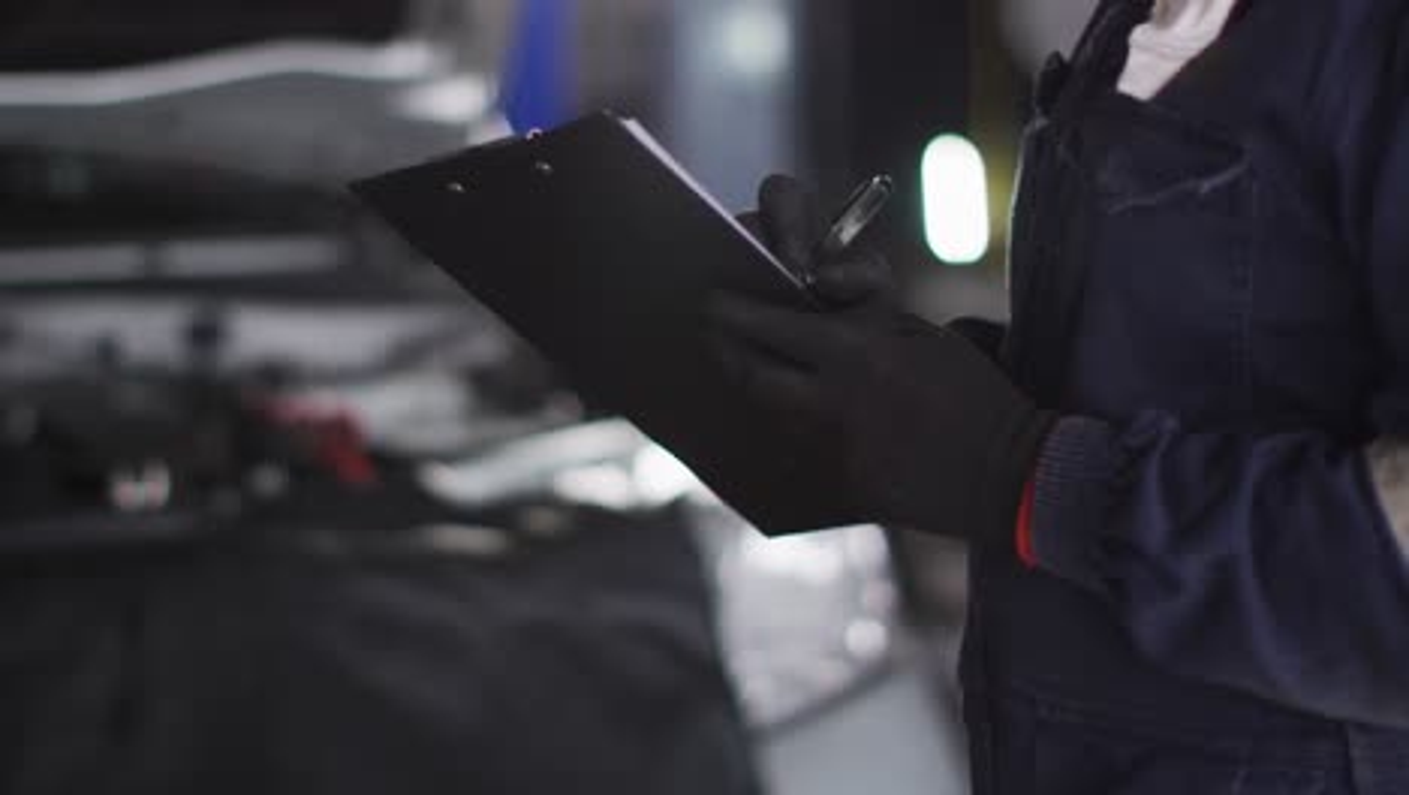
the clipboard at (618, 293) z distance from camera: 1.4m
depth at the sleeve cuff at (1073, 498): 1.3m
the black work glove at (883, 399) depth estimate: 1.4m
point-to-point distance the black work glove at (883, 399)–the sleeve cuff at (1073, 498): 0.1m
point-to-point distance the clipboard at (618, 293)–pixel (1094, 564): 0.3m
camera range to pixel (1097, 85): 1.4m
